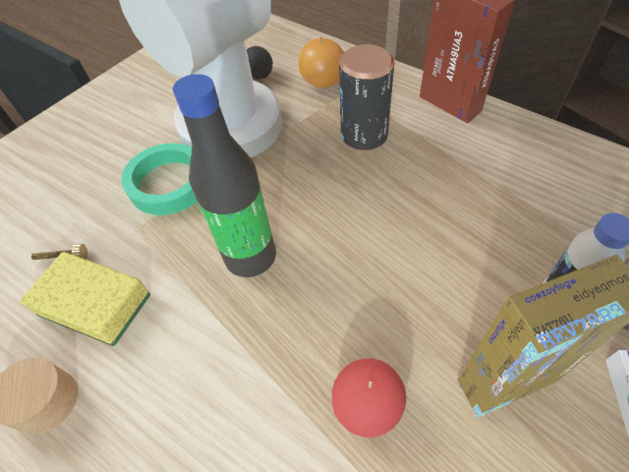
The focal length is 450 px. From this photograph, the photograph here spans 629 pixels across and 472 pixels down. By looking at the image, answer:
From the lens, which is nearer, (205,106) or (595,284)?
(595,284)

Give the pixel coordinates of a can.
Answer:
(366, 95)

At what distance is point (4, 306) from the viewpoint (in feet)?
1.693

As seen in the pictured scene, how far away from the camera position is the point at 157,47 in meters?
0.515

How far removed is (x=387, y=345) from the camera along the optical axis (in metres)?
0.458

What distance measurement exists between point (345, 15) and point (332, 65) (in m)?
2.044

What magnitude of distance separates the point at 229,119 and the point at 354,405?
39.2 centimetres

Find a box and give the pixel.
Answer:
(550, 332)

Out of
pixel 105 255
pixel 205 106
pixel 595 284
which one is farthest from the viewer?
pixel 105 255

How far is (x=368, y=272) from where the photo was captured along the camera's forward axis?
0.508m

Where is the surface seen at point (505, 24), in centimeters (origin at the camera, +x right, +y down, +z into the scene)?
(23.3, -25.7, 53.4)

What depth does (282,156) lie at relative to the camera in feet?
2.035

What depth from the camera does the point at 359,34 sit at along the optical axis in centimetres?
234.2

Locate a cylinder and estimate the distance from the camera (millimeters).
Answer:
(31, 396), 418 millimeters

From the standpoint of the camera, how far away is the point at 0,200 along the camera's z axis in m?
0.605

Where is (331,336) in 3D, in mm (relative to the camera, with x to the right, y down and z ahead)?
(19, 104, 468)

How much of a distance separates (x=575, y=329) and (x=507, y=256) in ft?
0.807

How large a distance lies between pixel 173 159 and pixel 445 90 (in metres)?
0.387

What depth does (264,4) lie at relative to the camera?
20.23 inches
